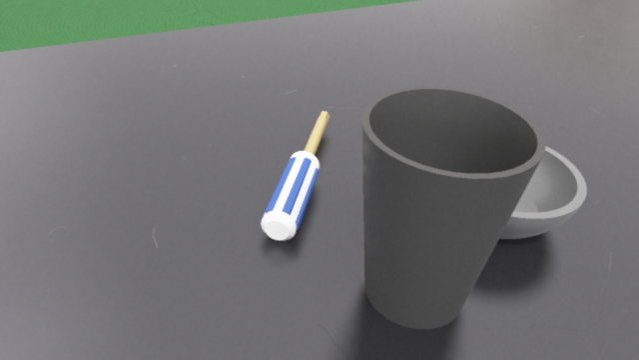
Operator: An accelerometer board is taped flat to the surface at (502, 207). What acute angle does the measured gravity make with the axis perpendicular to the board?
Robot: 83°
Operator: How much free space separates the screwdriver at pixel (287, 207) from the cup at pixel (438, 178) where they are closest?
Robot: 4.2 cm
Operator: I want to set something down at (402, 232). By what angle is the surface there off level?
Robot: 84°
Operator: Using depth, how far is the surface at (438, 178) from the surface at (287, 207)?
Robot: 11.7 cm
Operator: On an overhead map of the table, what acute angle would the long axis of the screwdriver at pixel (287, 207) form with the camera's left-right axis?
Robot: 78°
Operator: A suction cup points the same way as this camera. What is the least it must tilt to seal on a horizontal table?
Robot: 54°
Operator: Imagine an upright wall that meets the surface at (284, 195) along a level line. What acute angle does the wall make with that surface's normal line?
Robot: 8°
